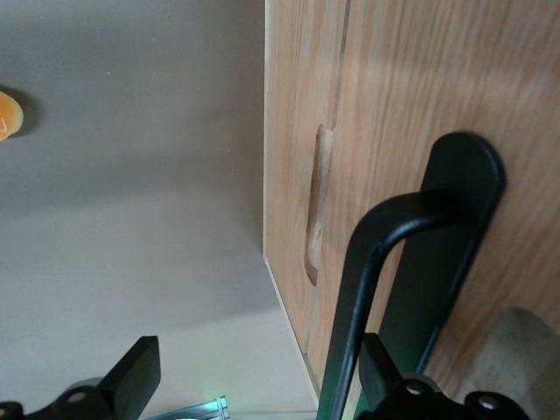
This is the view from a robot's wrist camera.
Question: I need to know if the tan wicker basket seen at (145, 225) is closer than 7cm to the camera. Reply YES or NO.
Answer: I can't find the tan wicker basket in this picture.

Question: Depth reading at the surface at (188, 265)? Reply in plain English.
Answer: About 42.3cm from the camera.

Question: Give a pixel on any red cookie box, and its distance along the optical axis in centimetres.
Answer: I don't see any red cookie box in this image.

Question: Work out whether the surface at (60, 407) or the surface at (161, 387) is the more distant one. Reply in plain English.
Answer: The surface at (161, 387) is deeper.

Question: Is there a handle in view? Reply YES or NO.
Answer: YES.

